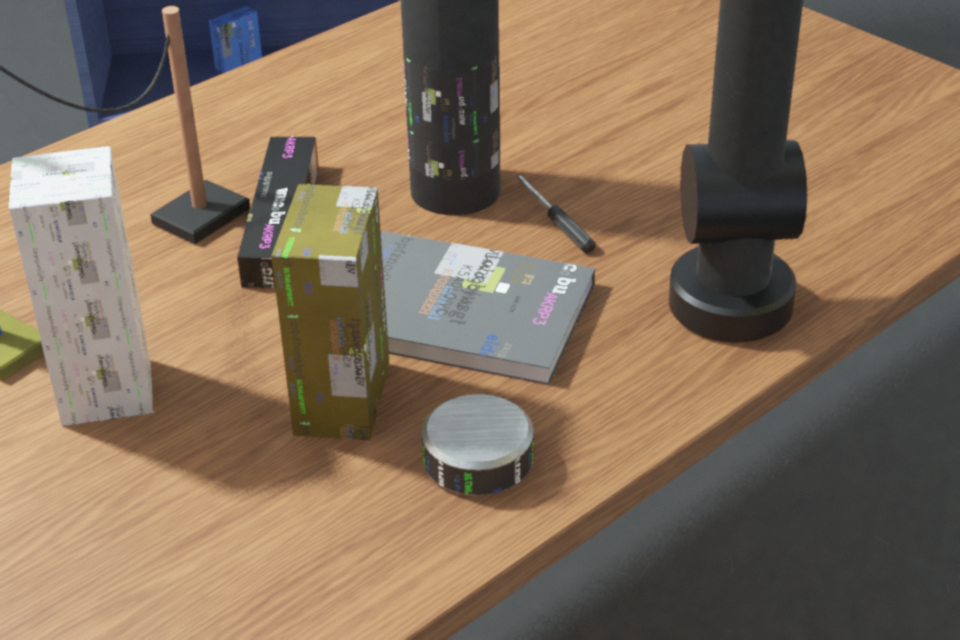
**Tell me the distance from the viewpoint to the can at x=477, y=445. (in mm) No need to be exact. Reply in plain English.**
Its depth is about 1169 millimetres.

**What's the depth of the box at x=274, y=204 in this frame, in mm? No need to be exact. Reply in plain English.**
Its depth is about 1436 millimetres.

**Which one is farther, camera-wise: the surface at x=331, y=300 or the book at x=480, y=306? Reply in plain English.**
The book at x=480, y=306 sits farther back.

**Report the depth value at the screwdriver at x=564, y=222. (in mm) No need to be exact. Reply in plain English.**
About 1441 millimetres from the camera.

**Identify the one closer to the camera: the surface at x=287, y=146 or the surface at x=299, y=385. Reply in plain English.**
The surface at x=299, y=385 is closer to the camera.

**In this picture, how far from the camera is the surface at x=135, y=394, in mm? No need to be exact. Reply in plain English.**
1242 millimetres, roughly.

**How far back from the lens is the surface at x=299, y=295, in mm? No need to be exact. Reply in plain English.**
Roughly 1146 millimetres from the viewpoint.

